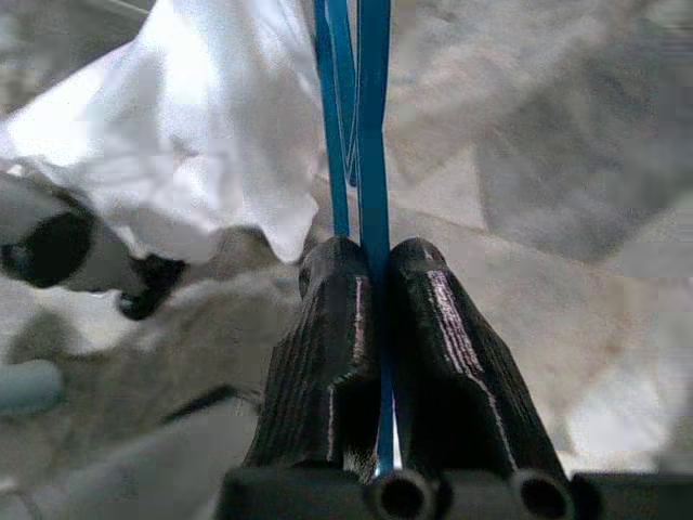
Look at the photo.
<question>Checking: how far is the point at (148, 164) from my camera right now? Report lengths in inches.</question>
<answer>Approx. 13.8 in</answer>
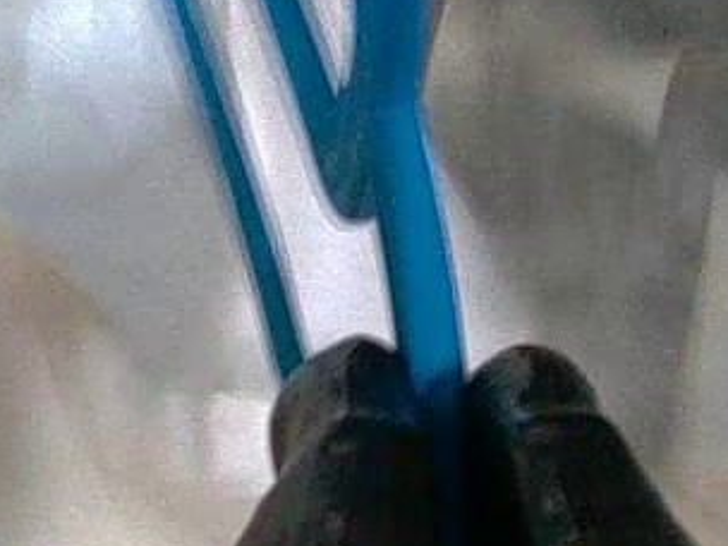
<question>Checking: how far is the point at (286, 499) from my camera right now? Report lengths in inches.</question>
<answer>Approx. 2.8 in</answer>
